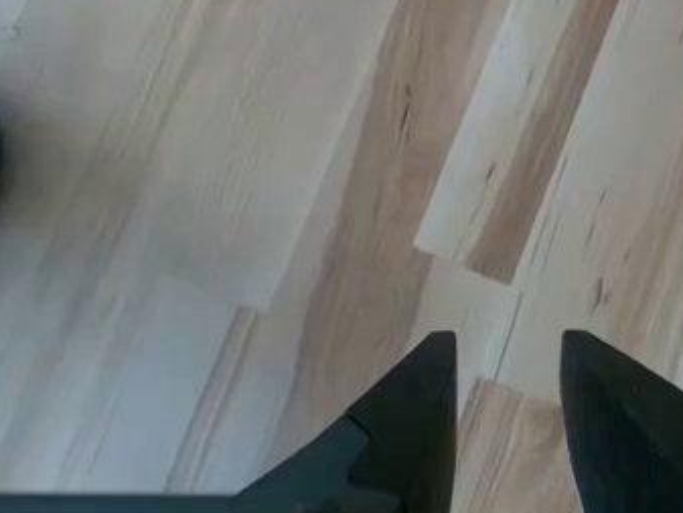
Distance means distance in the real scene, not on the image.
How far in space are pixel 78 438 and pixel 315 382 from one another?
9.3cm

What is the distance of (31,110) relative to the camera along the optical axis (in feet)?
0.925

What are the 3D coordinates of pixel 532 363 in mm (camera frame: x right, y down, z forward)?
(80, 45, 266)

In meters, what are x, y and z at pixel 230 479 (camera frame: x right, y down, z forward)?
(-0.043, 0.088, 0.272)

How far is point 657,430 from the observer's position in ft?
0.218

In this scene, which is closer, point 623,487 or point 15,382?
point 623,487

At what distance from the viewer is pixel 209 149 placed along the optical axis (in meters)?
0.277

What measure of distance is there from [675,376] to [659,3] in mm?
164

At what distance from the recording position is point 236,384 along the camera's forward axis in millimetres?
273

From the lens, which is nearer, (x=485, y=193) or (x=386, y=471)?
(x=386, y=471)

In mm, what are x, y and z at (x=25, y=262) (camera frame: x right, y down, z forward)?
(-121, 2, 280)

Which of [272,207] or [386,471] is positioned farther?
[272,207]

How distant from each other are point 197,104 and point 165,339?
95 mm

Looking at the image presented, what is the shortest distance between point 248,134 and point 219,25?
0.047 meters

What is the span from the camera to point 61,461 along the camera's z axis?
276mm

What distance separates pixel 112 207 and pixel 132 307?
40mm

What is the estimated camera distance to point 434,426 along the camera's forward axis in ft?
0.240

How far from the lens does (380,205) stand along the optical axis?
0.894 feet

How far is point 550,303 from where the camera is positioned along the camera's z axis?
26.7 centimetres

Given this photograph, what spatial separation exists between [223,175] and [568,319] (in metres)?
0.154

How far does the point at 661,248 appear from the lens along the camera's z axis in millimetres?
265
